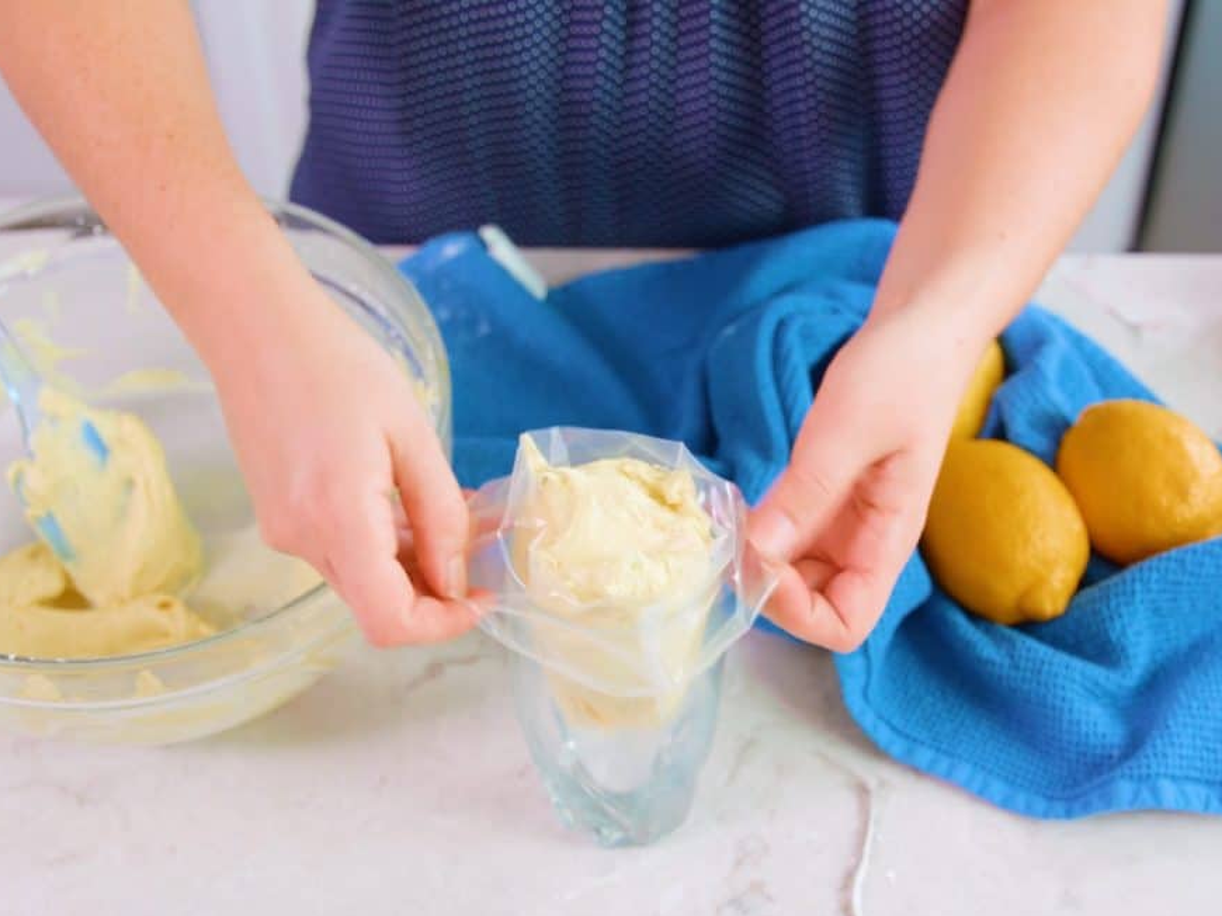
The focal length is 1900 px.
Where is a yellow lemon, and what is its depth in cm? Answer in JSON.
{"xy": [1003, 533], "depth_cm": 73.9}
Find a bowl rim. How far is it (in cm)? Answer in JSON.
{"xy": [14, 661], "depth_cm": 66.8}
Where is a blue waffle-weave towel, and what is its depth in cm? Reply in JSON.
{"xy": [941, 680], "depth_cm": 74.6}
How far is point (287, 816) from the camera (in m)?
0.720
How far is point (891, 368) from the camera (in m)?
0.660
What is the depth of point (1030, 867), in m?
0.702
